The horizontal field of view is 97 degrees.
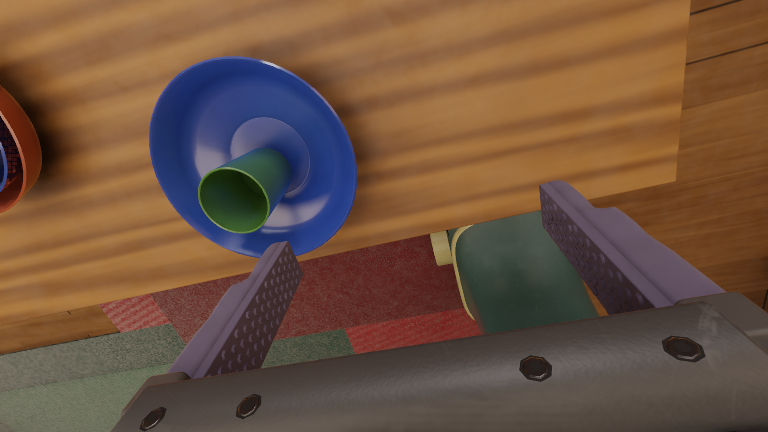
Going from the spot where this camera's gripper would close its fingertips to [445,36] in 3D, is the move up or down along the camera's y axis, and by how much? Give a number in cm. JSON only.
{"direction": "up", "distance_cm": 18.7}

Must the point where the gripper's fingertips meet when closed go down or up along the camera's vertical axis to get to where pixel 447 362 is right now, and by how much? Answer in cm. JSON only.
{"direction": "down", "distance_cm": 1.8}

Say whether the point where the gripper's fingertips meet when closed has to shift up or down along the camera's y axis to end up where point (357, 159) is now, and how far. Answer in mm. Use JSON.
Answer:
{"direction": "up", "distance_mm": 74}

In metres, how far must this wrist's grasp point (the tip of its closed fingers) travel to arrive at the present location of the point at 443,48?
0.27

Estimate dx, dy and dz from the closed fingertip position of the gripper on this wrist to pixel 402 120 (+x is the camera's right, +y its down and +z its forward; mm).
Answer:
(9, -114, 229)

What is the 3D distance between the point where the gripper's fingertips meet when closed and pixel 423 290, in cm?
126.4

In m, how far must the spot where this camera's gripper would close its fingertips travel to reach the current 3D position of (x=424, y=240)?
1.13

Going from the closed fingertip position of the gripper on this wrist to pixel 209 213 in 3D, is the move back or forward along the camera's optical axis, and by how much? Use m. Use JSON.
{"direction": "forward", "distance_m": 0.189}

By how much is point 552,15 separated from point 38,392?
277.3 cm

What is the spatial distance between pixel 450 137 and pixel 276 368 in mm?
352

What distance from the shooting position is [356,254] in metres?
1.32

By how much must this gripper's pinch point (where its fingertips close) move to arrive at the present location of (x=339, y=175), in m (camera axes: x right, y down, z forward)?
(-0.063, -0.054, 0.241)

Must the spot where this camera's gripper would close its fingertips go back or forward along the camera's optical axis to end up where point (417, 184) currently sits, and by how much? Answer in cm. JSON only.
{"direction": "forward", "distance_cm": 26.1}

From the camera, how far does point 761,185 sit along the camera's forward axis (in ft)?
3.68

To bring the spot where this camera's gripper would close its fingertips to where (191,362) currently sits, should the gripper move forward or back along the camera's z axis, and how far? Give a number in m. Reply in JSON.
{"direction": "back", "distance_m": 0.055}

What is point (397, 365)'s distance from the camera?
0.201 feet

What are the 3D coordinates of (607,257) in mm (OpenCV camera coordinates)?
(59, 11, 90)

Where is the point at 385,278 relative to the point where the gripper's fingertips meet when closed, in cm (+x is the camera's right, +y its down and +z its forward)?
(-0.6, 24.1, 120.7)

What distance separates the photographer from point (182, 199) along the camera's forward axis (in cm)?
39.1

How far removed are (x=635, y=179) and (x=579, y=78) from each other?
14.0cm
